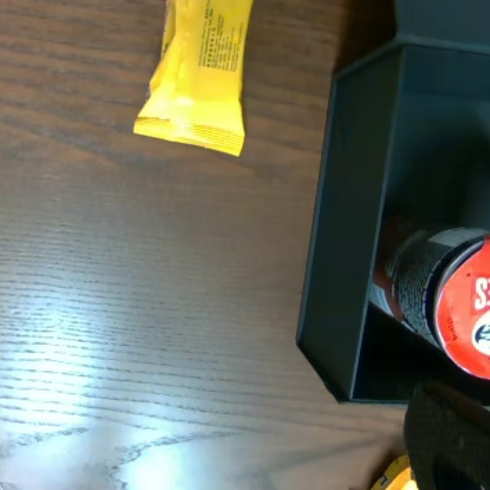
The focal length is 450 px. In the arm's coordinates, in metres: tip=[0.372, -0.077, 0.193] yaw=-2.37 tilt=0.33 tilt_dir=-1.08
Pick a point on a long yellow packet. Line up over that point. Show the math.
Long yellow packet: pixel (191, 111)
Where the gripper would land: (165, 250)
Gap right in the picture ≈ 0.014 m
Gap up in the picture ≈ 0.085 m
Picture right, in the arm's axes = (cos(yaw), sin(yaw)) = (cos(-2.37), sin(-2.37)) = (-0.717, -0.697)
Picture up, in the arm's axes = (-sin(yaw), cos(yaw)) = (0.697, -0.717)
Move = gap right × picture right + gap up × picture up = 0.014 × (-0.717, -0.697) + 0.085 × (0.697, -0.717) = (0.049, -0.071) m
Target = tip + move = (0.372, -0.077) + (0.049, -0.071) = (0.421, -0.148) m
Distance to move = √(0.049² + (-0.071)²) = 0.086 m
Already lined up (within 0.02 m)? 0.086 ≥ 0.02, so no
